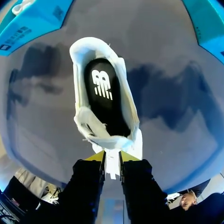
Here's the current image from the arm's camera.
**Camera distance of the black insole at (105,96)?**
Approx. 17.5cm.

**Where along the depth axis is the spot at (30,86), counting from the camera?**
Approx. 22.2cm.

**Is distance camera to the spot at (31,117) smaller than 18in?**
Yes.

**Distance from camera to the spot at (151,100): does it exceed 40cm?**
No.

